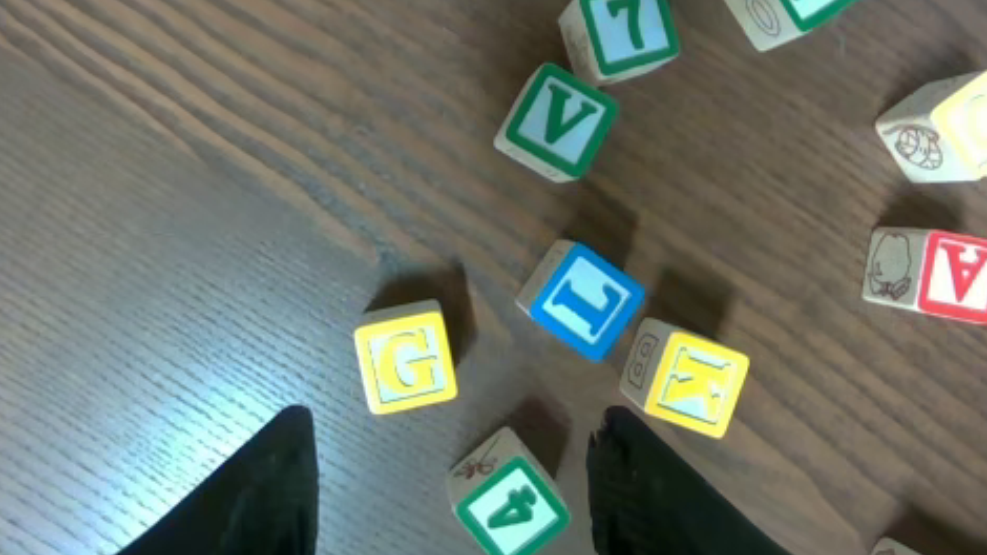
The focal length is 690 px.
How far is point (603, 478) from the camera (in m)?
0.088
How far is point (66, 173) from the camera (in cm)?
25.0
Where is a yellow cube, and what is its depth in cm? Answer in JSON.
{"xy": [408, 373], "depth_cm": 22.7}
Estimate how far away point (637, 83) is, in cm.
26.2
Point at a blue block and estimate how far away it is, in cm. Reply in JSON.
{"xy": [591, 299], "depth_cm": 23.0}
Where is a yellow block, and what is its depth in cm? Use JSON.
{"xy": [702, 368], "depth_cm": 23.2}
